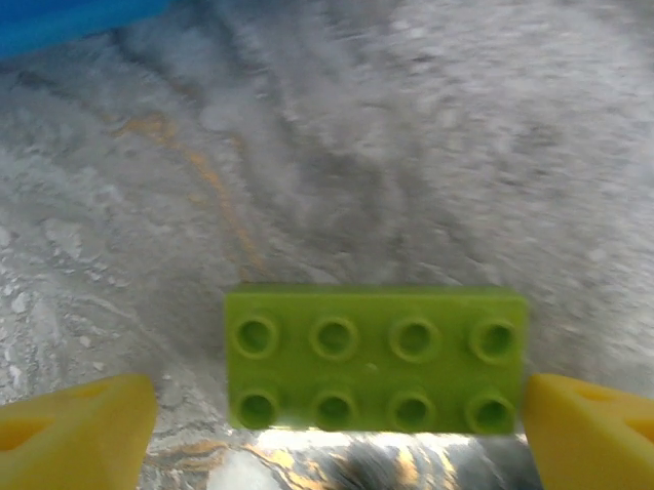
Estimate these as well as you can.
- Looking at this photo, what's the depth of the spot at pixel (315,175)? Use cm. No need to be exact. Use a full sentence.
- Seen from the camera, the spot at pixel (315,175) lies at a depth of 9cm.
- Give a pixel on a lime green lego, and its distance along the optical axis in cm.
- (375,357), 8cm
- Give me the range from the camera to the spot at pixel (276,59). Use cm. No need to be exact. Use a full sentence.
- Relative to the camera, the spot at pixel (276,59) sits at a depth of 9cm.
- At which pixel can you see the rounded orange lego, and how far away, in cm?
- I don't see a rounded orange lego.
